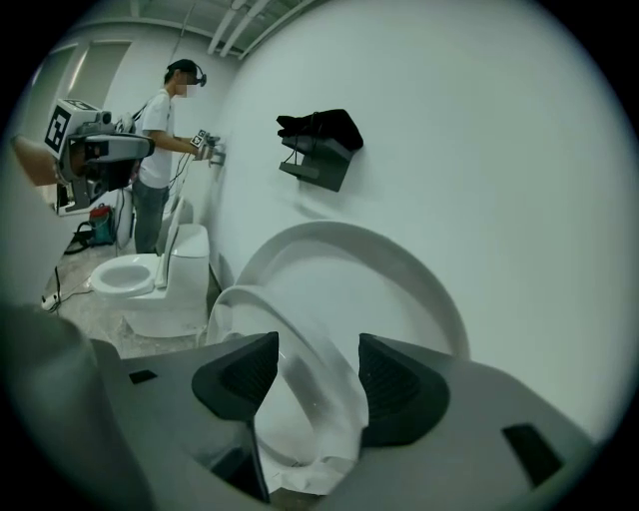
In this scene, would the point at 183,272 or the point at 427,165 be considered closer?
the point at 427,165

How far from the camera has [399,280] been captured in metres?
0.139

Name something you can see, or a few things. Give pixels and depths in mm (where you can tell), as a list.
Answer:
- seat ring (299, 363)
- lid (379, 274): 152 mm

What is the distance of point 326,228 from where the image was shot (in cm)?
16.5

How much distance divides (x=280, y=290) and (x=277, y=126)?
0.661 metres

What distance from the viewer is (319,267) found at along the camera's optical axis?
19.7 cm

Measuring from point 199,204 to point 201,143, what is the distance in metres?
0.799

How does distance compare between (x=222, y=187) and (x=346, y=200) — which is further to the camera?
(x=222, y=187)

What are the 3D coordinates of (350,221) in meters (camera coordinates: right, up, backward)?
(0.074, 0.084, -0.336)

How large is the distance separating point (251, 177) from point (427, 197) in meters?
0.716

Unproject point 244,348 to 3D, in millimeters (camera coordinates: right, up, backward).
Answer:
(-36, -44, -62)

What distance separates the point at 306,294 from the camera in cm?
20.9

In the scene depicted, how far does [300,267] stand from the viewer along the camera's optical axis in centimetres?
21.6

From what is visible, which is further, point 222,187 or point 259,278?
point 222,187

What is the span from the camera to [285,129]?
0.311 metres

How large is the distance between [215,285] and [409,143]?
4.837 feet

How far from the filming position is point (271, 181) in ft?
1.738

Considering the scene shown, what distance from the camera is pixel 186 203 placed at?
1.189m
